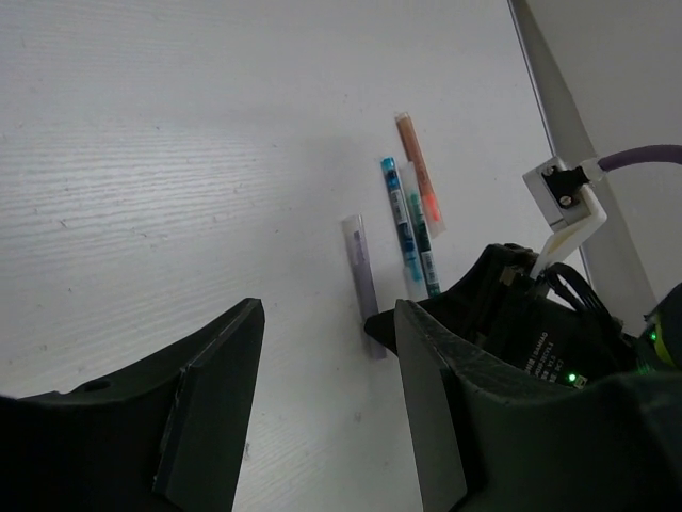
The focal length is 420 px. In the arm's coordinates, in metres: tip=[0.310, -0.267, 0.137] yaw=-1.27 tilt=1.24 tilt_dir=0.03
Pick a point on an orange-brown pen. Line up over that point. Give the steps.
Orange-brown pen: pixel (403, 122)
Going straight down, the gripper lands at: (201, 333)
Error right in the picture: about 0.171 m
Error up in the picture: about 0.203 m
Picture right, in the arm's axes = (cos(yaw), sin(yaw)) = (cos(-1.27), sin(-1.27)) = (0.296, -0.955)
Picture up, in the arm's axes = (-sin(yaw), cos(yaw)) = (0.955, 0.296)
Move = error right * picture right + error up * picture up = 0.171 * (0.296, -0.955) + 0.203 * (0.955, 0.296) = (0.244, -0.103) m
Goal = tip + move = (0.310, -0.267) + (0.244, -0.103) = (0.554, -0.370) m
Length of the move = sqrt(0.244^2 + (-0.103)^2) = 0.265 m
Lined up already (within 0.02 m)? 0.265 >= 0.02, so no
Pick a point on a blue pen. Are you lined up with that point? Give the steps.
Blue pen: pixel (410, 258)
Going straight down, the gripper lands at: (201, 333)
Error right in the picture: about 0.178 m
Error up in the picture: about 0.074 m
Picture right, in the arm's axes = (cos(yaw), sin(yaw)) = (cos(-1.27), sin(-1.27)) = (0.296, -0.955)
Picture up, in the arm's axes = (-sin(yaw), cos(yaw)) = (0.955, 0.296)
Move = error right * picture right + error up * picture up = 0.178 * (0.296, -0.955) + 0.074 * (0.955, 0.296) = (0.123, -0.148) m
Goal = tip + move = (0.310, -0.267) + (0.123, -0.148) = (0.433, -0.415) m
Length of the move = sqrt(0.123^2 + (-0.148)^2) = 0.192 m
Lined up (within 0.02 m)? 0.192 >= 0.02, so no
